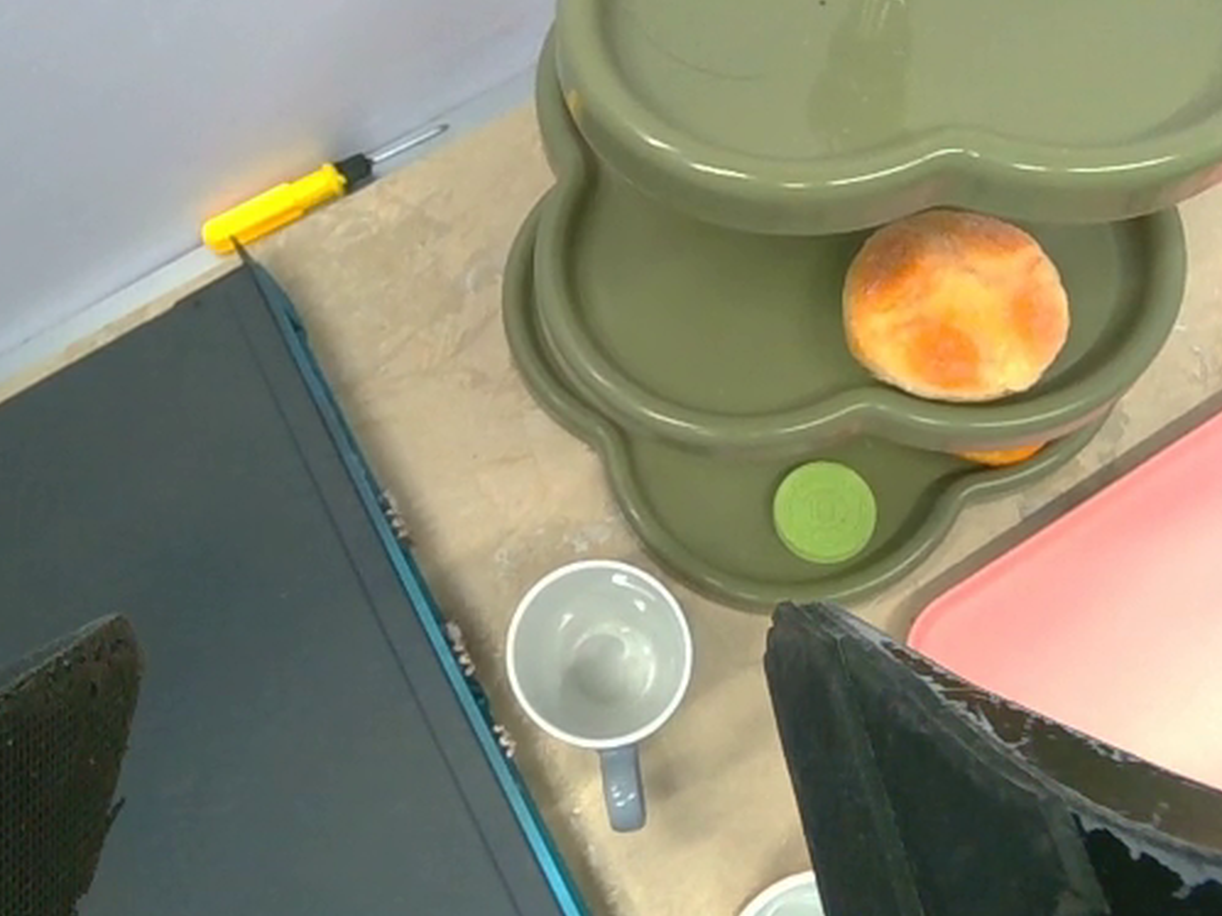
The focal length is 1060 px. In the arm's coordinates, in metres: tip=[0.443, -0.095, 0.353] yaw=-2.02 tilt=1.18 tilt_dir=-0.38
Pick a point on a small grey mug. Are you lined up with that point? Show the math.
Small grey mug: pixel (598, 630)
Spot straight below the gripper: (614, 748)
Error right in the image ≈ -0.006 m
Error up in the image ≈ 0.044 m
Image right, in the arm's axes = (cos(yaw), sin(yaw)) = (cos(-2.02), sin(-2.02)) = (-0.434, -0.901)
Image up, in the arm's axes = (-sin(yaw), cos(yaw)) = (0.901, -0.434)
Move = error right * image right + error up * image up = -0.006 * (-0.434, -0.901) + 0.044 * (0.901, -0.434) = (0.042, -0.014) m
Target = tip + move = (0.443, -0.095) + (0.042, -0.014) = (0.485, -0.109) m
Distance to move = sqrt(0.042^2 + (-0.014)^2) = 0.044 m
Lined up (within 0.02 m)? 0.044 >= 0.02, so no
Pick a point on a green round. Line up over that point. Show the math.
Green round: pixel (824, 508)
Spot straight below the gripper: (614, 748)
Error right in the image ≈ 0.090 m
Error up in the image ≈ 0.106 m
Image right, in the arm's axes = (cos(yaw), sin(yaw)) = (cos(-2.02), sin(-2.02)) = (-0.434, -0.901)
Image up, in the arm's axes = (-sin(yaw), cos(yaw)) = (0.901, -0.434)
Move = error right * image right + error up * image up = 0.090 * (-0.434, -0.901) + 0.106 * (0.901, -0.434) = (0.056, -0.127) m
Target = tip + move = (0.443, -0.095) + (0.056, -0.127) = (0.499, -0.222) m
Distance to move = sqrt(0.056^2 + (-0.127)^2) = 0.139 m
Already lined up (within 0.02 m)? 0.139 >= 0.02, so no
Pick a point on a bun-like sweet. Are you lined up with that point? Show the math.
Bun-like sweet: pixel (953, 295)
Spot straight below the gripper: (614, 748)
Error right in the image ≈ 0.115 m
Error up in the image ≈ 0.128 m
Image right, in the arm's axes = (cos(yaw), sin(yaw)) = (cos(-2.02), sin(-2.02)) = (-0.434, -0.901)
Image up, in the arm's axes = (-sin(yaw), cos(yaw)) = (0.901, -0.434)
Move = error right * image right + error up * image up = 0.115 * (-0.434, -0.901) + 0.128 * (0.901, -0.434) = (0.065, -0.159) m
Target = tip + move = (0.443, -0.095) + (0.065, -0.159) = (0.508, -0.254) m
Distance to move = sqrt(0.065^2 + (-0.159)^2) = 0.172 m
Lined up (within 0.02 m)? 0.172 >= 0.02, so no
